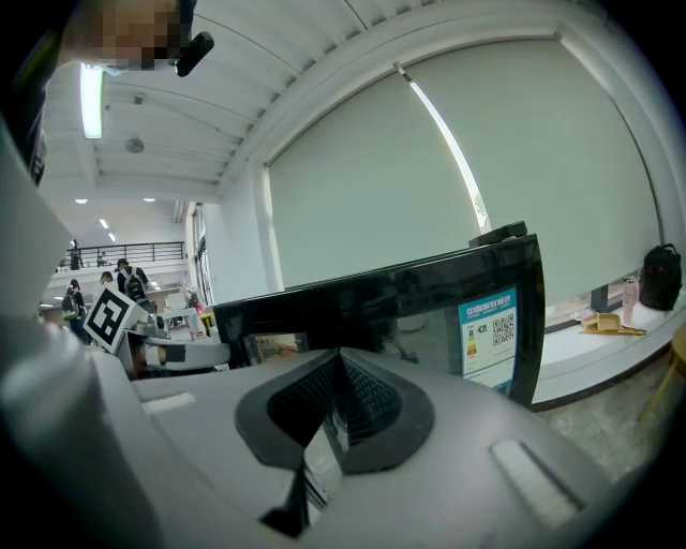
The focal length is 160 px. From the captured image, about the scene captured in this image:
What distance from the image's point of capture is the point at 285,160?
1.631m

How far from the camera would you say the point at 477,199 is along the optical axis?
781 millimetres

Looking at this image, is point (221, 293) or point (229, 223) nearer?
point (229, 223)

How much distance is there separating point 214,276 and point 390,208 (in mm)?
3476

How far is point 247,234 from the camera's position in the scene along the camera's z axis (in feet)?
6.053

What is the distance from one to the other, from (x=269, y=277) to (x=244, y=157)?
1698 mm

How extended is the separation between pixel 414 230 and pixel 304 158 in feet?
4.360

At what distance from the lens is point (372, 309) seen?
0.444 feet

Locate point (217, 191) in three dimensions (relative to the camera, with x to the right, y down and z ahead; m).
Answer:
(-2.274, -1.430, 2.331)

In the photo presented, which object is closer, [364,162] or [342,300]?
[342,300]

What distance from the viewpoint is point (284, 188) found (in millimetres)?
1653

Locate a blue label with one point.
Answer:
(490, 332)

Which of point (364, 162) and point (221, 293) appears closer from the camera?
point (364, 162)

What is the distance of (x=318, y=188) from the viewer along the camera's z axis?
140.3cm

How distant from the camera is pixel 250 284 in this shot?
190.7 centimetres

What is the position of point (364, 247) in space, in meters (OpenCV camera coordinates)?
(0.169, -0.178, 1.225)

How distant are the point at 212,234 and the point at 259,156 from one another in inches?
79.18

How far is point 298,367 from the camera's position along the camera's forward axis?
3.16 inches
